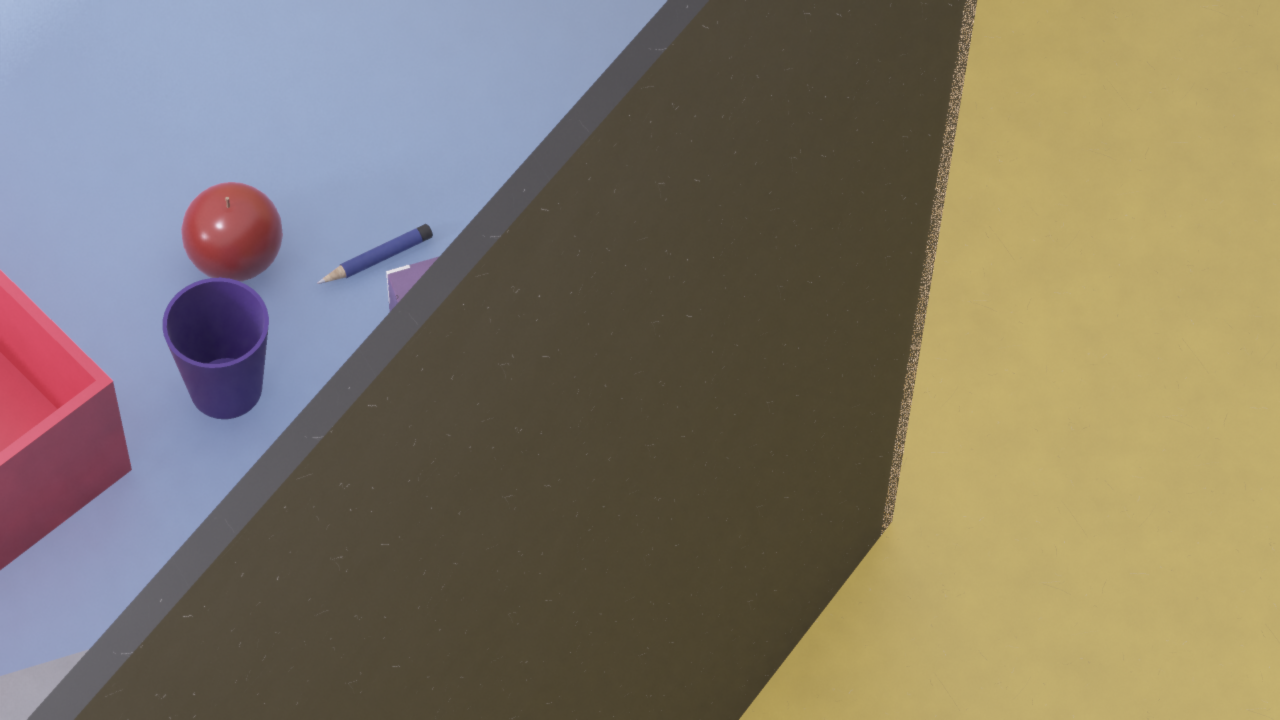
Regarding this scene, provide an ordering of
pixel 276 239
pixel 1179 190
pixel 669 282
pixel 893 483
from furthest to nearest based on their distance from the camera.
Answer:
pixel 1179 190 → pixel 893 483 → pixel 276 239 → pixel 669 282

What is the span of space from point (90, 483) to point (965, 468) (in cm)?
111.8

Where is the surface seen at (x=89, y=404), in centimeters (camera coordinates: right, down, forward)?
(-36.6, 3.0, 235.7)

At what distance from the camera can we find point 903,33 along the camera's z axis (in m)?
2.490

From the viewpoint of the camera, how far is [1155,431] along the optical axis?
334.1 cm

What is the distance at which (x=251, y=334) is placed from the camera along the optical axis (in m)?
2.471

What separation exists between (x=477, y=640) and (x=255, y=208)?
0.357 metres

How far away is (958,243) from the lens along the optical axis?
11.312ft

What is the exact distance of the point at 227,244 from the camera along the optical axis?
249.2 cm

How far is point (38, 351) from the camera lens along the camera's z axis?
2426 mm

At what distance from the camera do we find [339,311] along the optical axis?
2.532 m

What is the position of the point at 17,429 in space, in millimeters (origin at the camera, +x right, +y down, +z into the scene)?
(-435, 49, 2474)

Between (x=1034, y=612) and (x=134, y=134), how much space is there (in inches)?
41.13

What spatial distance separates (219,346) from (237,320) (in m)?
0.034

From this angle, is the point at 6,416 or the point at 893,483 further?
the point at 893,483

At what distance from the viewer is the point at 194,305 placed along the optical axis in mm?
2451

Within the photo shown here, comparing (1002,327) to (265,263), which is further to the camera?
(1002,327)
